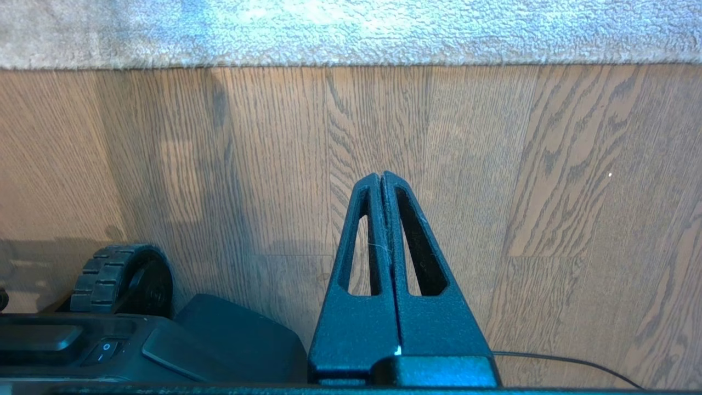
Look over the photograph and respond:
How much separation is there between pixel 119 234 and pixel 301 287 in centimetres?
28.3

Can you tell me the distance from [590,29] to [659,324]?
0.50m

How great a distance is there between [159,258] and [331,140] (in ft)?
1.02

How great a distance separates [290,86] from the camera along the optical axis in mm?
428

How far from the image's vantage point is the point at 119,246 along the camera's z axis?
0.47m

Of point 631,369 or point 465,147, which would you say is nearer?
point 465,147

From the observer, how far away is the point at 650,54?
15.53 inches

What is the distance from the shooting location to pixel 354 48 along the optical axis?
0.40m

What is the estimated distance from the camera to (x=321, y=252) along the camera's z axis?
52.5 cm

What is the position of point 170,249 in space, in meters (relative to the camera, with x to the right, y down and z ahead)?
(-0.277, 0.075, 0.535)

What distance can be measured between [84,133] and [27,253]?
0.24 meters

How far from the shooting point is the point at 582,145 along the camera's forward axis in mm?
444

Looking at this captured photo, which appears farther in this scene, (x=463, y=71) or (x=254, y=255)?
(x=254, y=255)

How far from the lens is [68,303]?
431 mm

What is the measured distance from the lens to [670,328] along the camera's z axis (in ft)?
1.89

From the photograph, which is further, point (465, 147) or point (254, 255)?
point (254, 255)

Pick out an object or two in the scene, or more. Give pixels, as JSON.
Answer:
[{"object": "thin cable", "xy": [565, 359]}]

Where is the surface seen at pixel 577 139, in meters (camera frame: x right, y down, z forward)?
(0.283, -0.078, 0.441)
